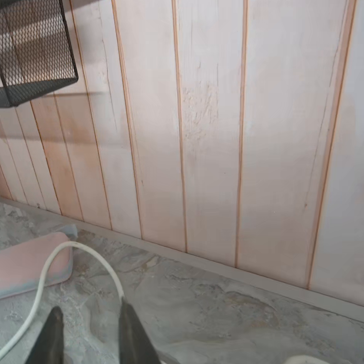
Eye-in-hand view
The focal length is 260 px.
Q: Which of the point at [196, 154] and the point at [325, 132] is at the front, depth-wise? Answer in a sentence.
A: The point at [325, 132] is closer to the camera.
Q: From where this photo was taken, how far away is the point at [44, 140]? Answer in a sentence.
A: It's roughly 17.6 in from the lens.
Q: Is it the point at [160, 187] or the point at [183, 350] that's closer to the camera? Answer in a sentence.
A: It looks like the point at [183, 350] is nearer.
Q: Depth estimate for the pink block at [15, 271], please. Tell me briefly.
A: 12.8 in from the camera.
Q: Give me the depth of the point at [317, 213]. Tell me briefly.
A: Close to 13.6 in.
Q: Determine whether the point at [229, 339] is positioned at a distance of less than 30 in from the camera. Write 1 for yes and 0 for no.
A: 1
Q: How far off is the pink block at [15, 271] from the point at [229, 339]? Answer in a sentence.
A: My estimate is 11.1 in.
